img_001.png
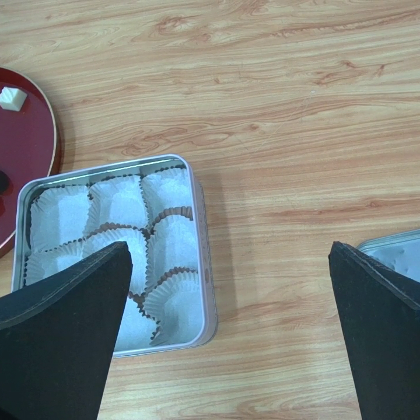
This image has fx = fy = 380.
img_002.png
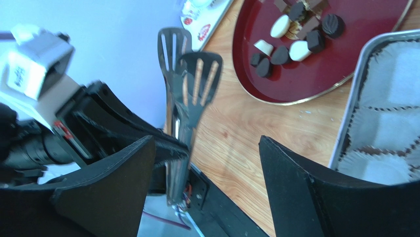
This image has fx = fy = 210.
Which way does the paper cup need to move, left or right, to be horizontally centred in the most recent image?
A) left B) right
A
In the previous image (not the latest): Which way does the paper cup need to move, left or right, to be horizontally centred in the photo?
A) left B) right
B
